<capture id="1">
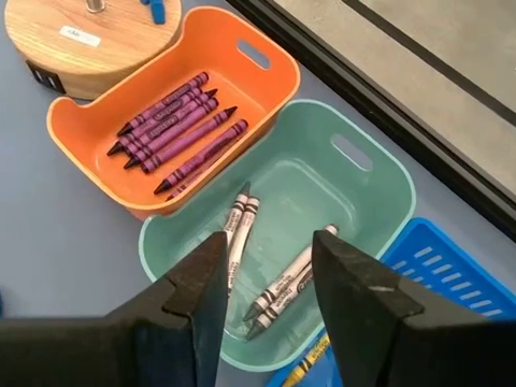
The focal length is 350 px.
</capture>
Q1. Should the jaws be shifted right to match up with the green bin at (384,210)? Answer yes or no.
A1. yes

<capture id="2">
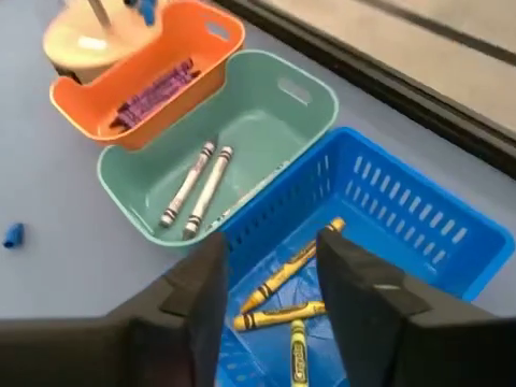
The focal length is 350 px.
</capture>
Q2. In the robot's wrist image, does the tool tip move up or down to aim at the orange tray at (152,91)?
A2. Shift up.

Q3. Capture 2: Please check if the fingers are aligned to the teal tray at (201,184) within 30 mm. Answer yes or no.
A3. no

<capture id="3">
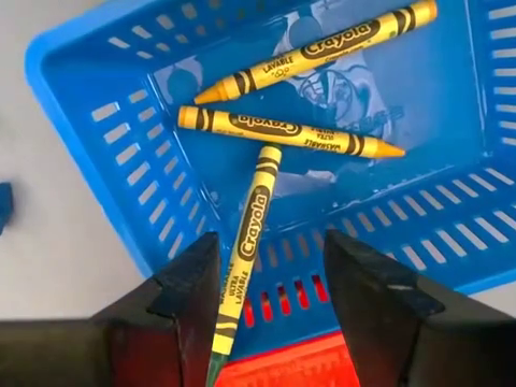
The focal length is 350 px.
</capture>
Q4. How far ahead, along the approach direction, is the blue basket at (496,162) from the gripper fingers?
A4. Still 46 mm.

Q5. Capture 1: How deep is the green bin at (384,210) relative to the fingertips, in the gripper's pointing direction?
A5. The green bin at (384,210): 117 mm.

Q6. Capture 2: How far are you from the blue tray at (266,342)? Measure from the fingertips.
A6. I'd put it at 128 mm.

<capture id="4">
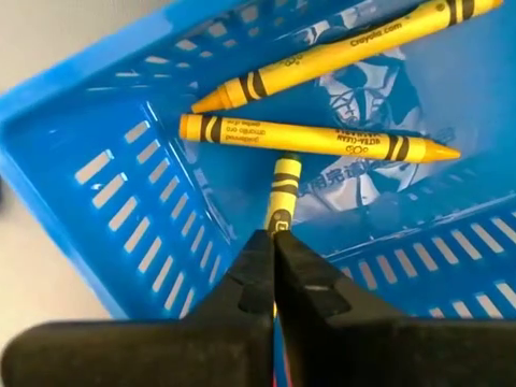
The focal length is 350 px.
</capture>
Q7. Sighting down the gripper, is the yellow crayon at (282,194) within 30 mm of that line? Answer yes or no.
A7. yes

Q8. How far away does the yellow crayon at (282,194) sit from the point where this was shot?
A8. 113 mm from the camera.

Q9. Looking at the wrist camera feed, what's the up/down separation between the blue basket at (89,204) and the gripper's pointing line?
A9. Looks like 25 mm up.

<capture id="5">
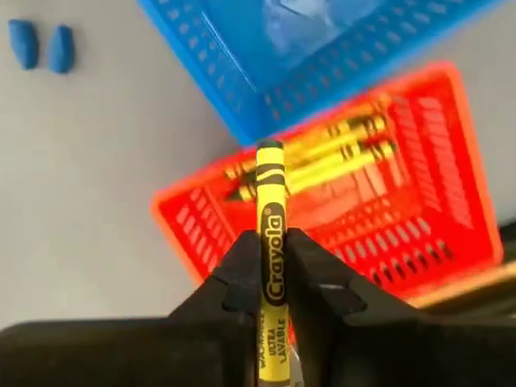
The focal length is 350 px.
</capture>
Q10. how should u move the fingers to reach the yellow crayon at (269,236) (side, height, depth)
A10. The fingertips need to go 1 mm left, 9 mm up and 8 mm back.

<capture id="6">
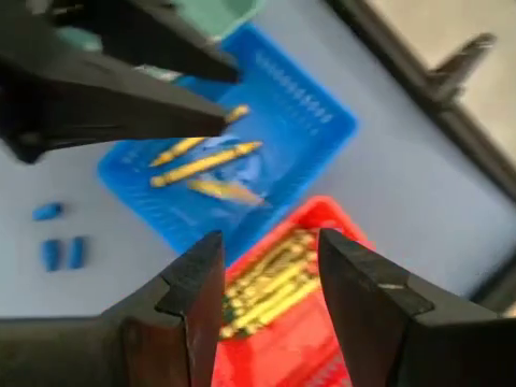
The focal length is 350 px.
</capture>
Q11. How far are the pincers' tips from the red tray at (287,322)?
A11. Something like 184 mm.

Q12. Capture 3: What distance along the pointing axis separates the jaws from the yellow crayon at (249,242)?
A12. Roughly 14 mm ahead of the tips.

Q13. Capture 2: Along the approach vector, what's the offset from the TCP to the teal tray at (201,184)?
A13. Approx. 168 mm.

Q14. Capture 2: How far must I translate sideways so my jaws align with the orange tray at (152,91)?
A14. It's 92 mm left.

